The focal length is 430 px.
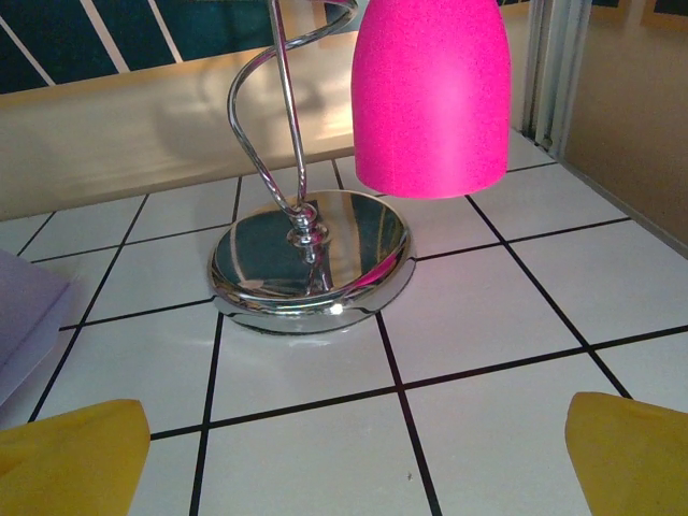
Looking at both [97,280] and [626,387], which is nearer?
[626,387]

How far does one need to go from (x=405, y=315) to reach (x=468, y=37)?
0.494 feet

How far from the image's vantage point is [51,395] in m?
0.244

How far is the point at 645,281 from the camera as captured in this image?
253mm

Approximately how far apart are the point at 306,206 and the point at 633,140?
29.1 centimetres

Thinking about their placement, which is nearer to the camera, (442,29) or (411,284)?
(442,29)

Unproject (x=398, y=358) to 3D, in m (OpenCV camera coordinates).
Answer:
(0.030, 0.052, 0.232)

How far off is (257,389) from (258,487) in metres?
0.053

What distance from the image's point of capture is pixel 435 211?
34.4cm

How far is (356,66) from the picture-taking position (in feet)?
0.666

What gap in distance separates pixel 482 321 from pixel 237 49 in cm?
35.4

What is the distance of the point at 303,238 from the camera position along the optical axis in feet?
0.954

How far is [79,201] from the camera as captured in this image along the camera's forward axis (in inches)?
18.62

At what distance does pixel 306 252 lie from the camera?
0.286 m

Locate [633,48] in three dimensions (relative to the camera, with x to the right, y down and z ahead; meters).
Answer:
(0.243, -0.179, 0.352)

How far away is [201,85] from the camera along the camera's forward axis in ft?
1.416

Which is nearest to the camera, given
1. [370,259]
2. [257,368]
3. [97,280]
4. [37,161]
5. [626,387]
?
[626,387]

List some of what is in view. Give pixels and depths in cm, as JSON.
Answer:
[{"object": "pink bulb", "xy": [430, 91], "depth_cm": 18.8}, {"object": "chrome stand", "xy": [310, 258], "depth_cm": 28.0}]
